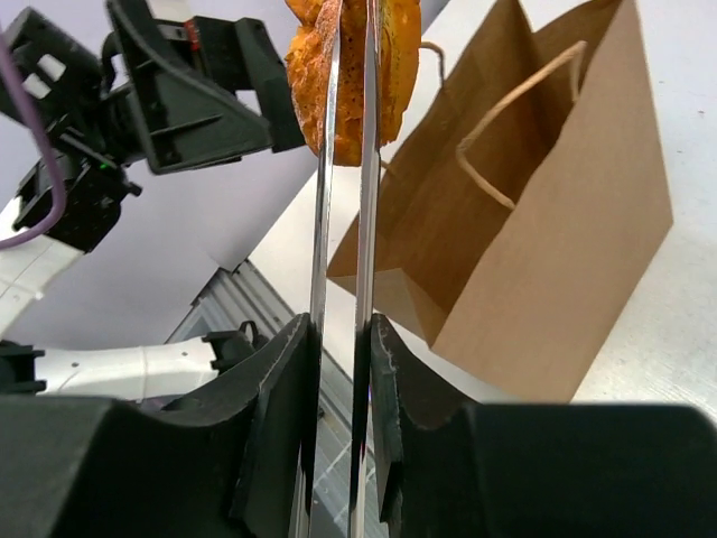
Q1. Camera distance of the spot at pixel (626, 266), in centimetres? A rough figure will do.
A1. About 42 centimetres

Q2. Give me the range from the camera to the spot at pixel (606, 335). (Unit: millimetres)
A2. About 467 millimetres

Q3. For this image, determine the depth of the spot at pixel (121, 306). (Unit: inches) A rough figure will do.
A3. About 32 inches

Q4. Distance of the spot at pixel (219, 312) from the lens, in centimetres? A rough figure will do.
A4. About 86 centimetres

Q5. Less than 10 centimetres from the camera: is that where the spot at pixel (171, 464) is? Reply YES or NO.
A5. YES

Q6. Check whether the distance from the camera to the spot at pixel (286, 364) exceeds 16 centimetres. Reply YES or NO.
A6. NO

